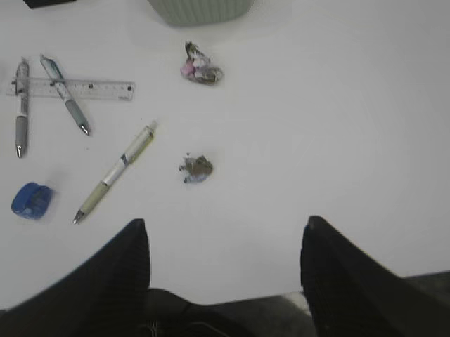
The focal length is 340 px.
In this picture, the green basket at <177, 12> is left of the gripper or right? Left
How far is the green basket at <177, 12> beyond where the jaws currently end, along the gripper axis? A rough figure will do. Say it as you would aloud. Three hundred seventy-seven millimetres
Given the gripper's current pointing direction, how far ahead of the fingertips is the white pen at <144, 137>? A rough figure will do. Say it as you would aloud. Two hundred ninety-five millimetres
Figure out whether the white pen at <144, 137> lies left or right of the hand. Left
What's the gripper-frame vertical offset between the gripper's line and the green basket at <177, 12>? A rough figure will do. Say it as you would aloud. Up: fifty-six millimetres
